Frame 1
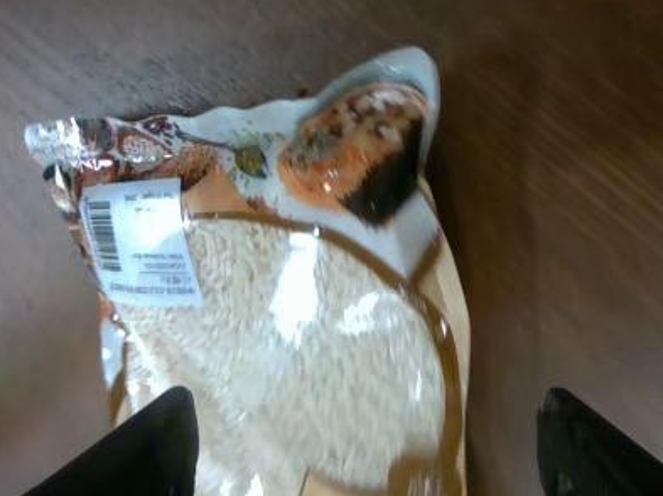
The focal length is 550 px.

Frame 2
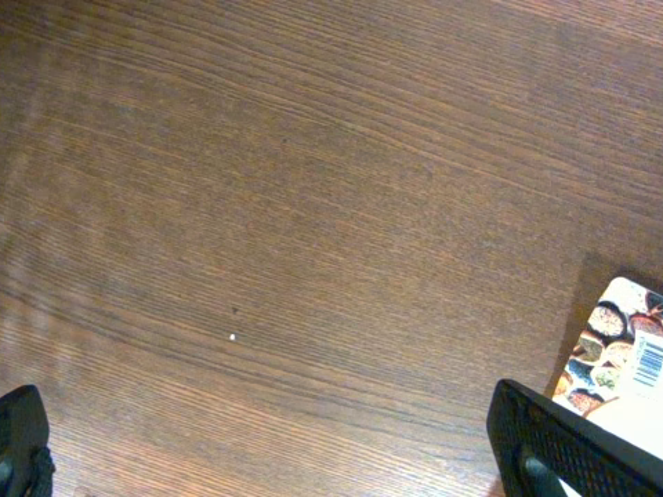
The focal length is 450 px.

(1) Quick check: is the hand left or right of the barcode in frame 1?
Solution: right
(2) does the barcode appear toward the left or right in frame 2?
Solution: right
